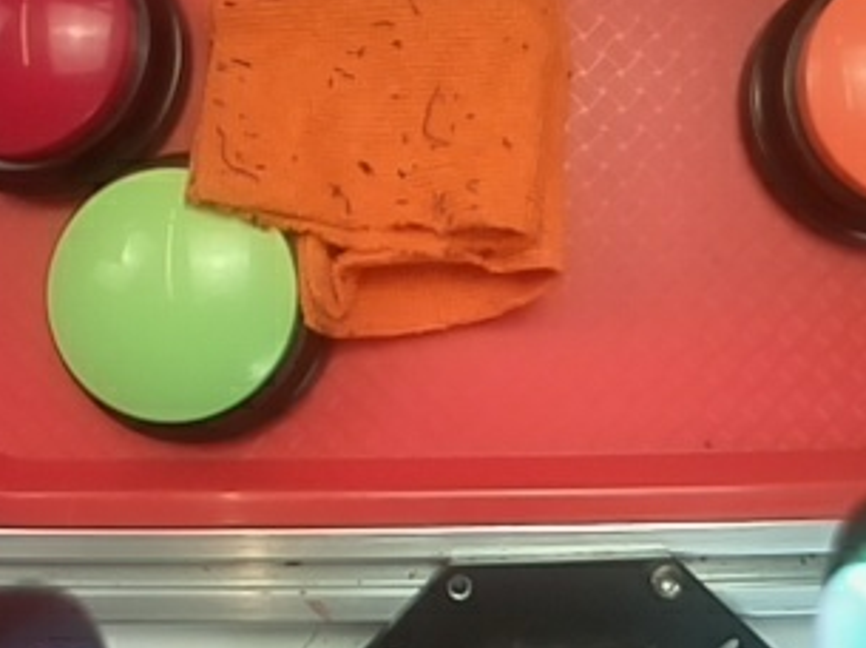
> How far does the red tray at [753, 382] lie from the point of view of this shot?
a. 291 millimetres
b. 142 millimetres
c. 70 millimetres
a. 291 millimetres
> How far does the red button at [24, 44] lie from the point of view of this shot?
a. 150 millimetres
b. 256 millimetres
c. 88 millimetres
b. 256 millimetres
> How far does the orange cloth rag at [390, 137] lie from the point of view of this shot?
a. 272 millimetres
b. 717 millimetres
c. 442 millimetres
a. 272 millimetres
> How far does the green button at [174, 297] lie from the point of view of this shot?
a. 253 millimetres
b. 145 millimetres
a. 253 millimetres
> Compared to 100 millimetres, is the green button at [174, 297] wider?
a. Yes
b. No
b. No
